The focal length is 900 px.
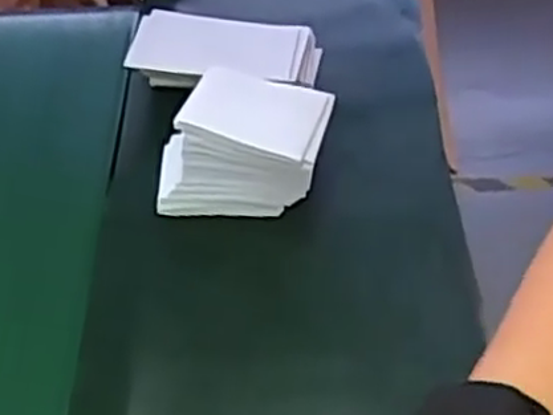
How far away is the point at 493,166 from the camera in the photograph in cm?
160.1

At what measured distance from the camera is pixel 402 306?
2.249ft

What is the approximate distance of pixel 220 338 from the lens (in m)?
0.67

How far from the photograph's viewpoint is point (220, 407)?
2.122 ft

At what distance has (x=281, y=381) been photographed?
2.158 feet

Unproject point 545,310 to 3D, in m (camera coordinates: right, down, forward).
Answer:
(0.110, 0.042, 0.378)

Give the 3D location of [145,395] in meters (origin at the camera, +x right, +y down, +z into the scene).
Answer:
(-0.094, 0.133, 0.646)

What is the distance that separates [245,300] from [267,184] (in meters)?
0.09

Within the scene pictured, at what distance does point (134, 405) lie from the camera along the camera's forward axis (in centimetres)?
64.1

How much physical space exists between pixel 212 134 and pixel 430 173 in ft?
0.72

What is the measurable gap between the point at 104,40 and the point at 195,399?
0.43 m

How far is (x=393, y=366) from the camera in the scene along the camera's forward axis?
2.155 ft

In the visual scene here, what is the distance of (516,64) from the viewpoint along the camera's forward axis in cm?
199.6

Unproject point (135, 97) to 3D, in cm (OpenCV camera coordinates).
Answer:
(-13.1, -10.3, 82.7)

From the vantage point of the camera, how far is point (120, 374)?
25.53 inches

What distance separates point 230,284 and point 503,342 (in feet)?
1.12

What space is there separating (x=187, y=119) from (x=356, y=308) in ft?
0.62
